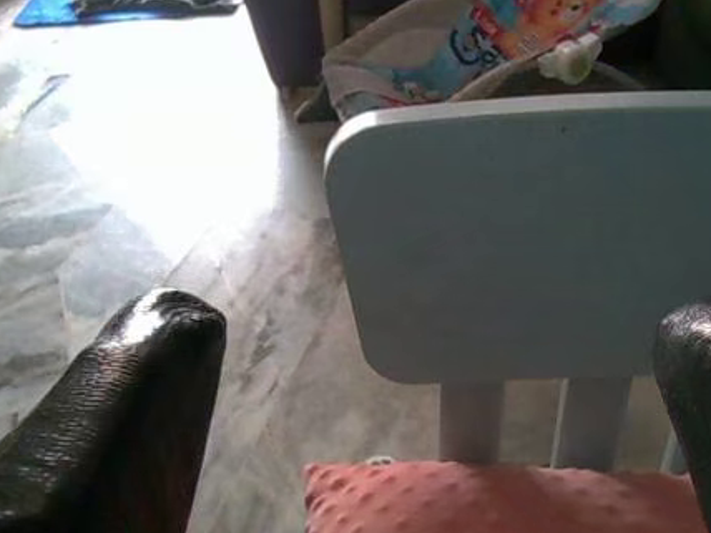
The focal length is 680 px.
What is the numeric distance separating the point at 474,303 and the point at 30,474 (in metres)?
0.381

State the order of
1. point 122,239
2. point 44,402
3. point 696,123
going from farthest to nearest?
point 122,239
point 696,123
point 44,402

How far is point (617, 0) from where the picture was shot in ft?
4.250

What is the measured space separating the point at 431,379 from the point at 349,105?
35.67 inches

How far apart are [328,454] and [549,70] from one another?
0.753m

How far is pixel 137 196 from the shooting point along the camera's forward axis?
4.755ft

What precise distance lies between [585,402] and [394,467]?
14.6cm

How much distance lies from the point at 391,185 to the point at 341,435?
66.2cm

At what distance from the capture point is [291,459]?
95.8 centimetres

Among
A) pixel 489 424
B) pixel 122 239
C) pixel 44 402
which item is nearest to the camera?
pixel 44 402

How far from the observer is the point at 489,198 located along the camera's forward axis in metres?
0.390

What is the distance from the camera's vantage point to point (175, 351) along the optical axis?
8.6 centimetres

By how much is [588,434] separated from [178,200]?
43.87 inches

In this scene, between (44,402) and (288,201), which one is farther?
(288,201)

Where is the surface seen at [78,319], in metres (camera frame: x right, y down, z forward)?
(-0.471, 0.093, 1.191)

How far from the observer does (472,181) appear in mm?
386

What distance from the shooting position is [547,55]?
1188 mm

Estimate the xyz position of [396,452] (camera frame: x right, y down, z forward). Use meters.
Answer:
(0.060, 0.265, 0.951)

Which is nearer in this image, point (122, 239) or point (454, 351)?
point (454, 351)

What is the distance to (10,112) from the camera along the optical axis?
1.747 meters

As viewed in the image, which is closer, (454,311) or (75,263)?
(454,311)

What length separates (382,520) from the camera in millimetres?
435

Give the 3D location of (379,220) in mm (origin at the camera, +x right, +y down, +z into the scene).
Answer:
(15, -27, 398)
